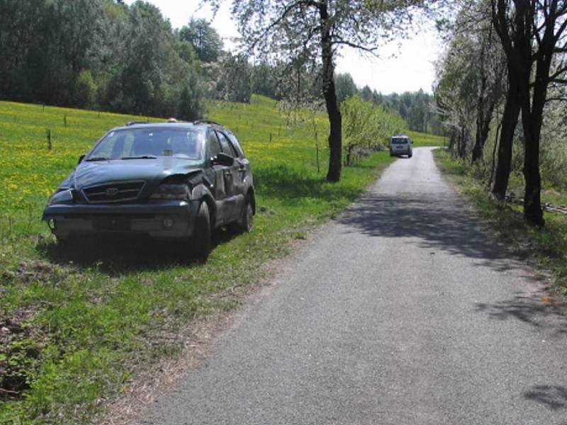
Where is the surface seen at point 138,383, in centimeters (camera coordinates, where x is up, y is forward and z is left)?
(-121, 437, 102)

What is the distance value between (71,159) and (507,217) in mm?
15682

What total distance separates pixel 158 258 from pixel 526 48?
11.0 meters

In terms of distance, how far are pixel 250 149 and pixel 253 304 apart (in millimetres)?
37751

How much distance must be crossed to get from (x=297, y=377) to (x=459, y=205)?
48.7ft

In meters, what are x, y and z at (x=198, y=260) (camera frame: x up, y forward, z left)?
(-0.63, 8.20, 1.13)

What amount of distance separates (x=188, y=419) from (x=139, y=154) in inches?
220

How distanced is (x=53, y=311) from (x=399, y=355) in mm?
2993

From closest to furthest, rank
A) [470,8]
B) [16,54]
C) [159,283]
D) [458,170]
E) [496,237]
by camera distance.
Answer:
1. [159,283]
2. [496,237]
3. [470,8]
4. [458,170]
5. [16,54]

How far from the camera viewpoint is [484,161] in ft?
118

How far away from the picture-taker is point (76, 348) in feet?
15.8

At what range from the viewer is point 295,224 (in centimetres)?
1291

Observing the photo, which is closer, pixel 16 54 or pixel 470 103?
pixel 470 103

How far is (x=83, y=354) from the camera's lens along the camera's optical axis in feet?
15.3

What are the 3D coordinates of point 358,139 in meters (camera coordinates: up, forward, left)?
(4.40, 37.22, -4.53)

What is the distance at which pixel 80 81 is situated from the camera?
79.8 meters

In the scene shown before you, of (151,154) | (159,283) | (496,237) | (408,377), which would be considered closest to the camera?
(408,377)

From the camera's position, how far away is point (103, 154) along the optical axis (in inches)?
347

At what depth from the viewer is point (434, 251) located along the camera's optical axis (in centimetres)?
1005

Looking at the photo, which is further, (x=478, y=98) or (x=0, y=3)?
(x=0, y=3)

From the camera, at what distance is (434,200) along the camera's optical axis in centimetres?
2005

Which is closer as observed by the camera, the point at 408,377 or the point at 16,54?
the point at 408,377

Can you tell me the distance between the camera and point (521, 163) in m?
33.4
